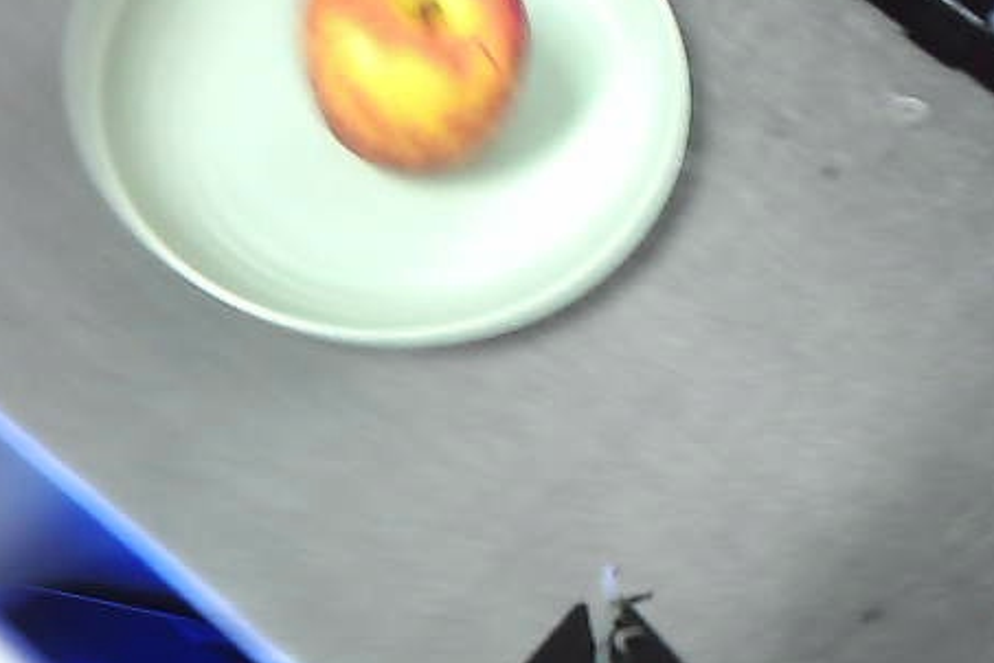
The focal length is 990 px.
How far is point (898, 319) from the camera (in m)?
0.360
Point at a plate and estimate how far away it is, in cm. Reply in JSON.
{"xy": [547, 205], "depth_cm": 35.4}
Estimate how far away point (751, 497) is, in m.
0.333
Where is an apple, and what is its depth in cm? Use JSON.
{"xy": [415, 40], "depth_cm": 28.9}
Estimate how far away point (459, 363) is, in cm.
33.3
